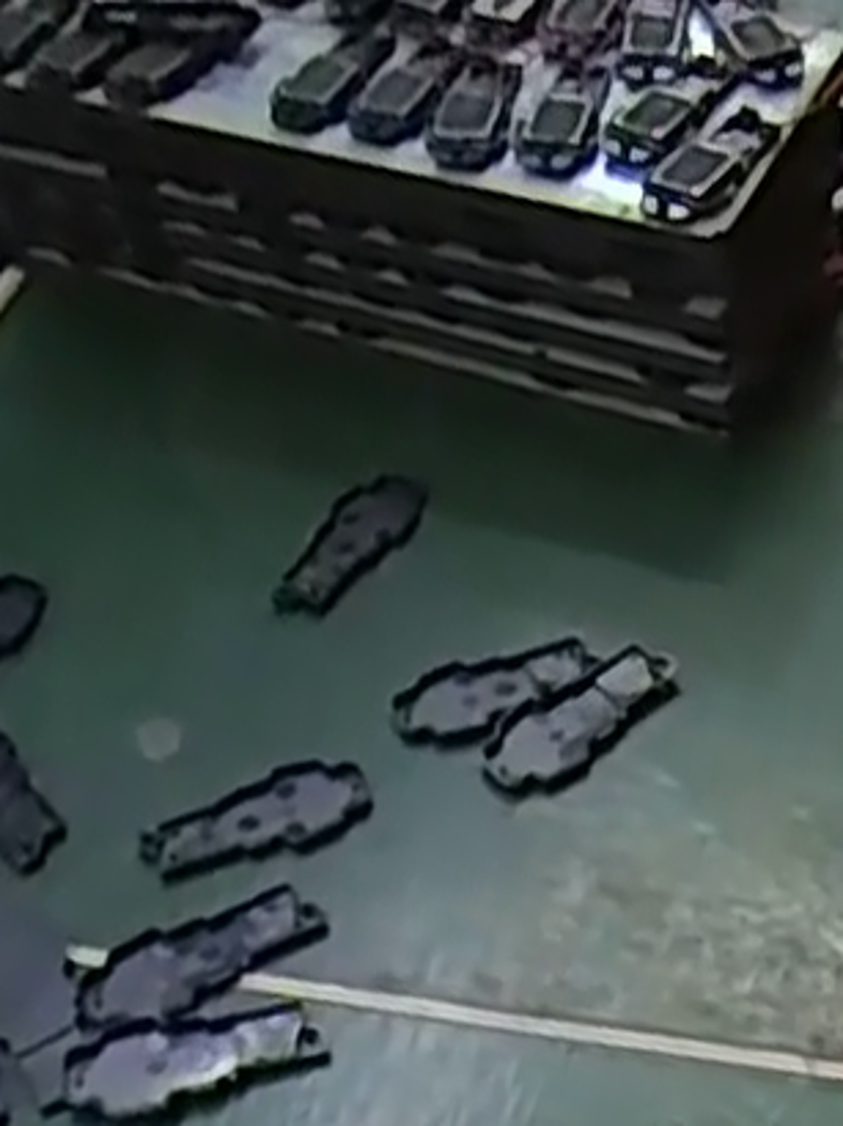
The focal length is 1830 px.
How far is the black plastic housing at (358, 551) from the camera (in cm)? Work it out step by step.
Edge pixels: (275, 609), (420, 481)
Physical size: about 3.9 cm
Apparent size = sqrt((420 - 275)^2 + (609 - 481)^2) = 193 px
Depth = focal length * physical size / apparent size = 1830 * 3.9 / 193 = 37.0 cm
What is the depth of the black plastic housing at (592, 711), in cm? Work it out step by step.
Edge pixels: (489, 785), (674, 661)
Physical size: about 4.1 cm
Apparent size = sqrt((674 - 489)^2 + (785 - 661)^2) = 223 px
Depth = focal length * physical size / apparent size = 1830 * 4.1 / 223 = 33.6 cm
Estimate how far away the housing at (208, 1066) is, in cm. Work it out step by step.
Edge pixels: (62, 1096), (306, 1015)
Physical size: about 4.1 cm
Apparent size = sqrt((306 - 62)^2 + (1096 - 1015)^2) = 257 px
Depth = focal length * physical size / apparent size = 1830 * 4.1 / 257 = 29.2 cm
